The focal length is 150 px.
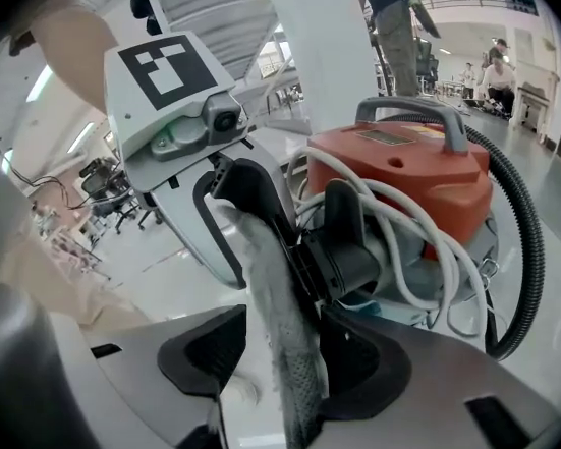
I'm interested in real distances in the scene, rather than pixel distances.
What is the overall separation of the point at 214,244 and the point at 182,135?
9.7 cm

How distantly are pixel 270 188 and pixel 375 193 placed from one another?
3.65 inches

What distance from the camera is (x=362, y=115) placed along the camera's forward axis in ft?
0.56

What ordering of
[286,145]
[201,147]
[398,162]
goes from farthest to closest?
[286,145] > [201,147] > [398,162]

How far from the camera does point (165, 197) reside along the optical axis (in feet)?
0.36

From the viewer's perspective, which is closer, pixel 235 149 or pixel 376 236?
pixel 376 236

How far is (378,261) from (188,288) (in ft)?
2.46

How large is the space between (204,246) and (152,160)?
0.300ft

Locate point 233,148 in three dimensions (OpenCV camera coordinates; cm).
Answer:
(-4.5, -7.3, 13.6)

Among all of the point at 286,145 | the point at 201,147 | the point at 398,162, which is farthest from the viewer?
the point at 286,145

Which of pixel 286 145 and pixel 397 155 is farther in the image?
pixel 286 145

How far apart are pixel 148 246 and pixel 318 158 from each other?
1.39 metres

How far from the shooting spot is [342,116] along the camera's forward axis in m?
0.50

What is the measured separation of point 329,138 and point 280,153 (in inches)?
34.36

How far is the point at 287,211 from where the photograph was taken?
5.80 inches

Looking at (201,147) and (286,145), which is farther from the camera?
(286,145)

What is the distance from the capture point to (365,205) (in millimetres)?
93

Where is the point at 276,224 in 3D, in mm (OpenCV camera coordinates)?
(-4, 0, 148)

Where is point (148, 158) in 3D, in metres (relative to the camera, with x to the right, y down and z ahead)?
(-0.118, -0.060, 0.107)

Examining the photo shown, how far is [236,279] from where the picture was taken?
4.76 inches

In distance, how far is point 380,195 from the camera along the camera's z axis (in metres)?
0.10

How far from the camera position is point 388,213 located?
84 mm

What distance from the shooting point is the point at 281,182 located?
15.1 cm
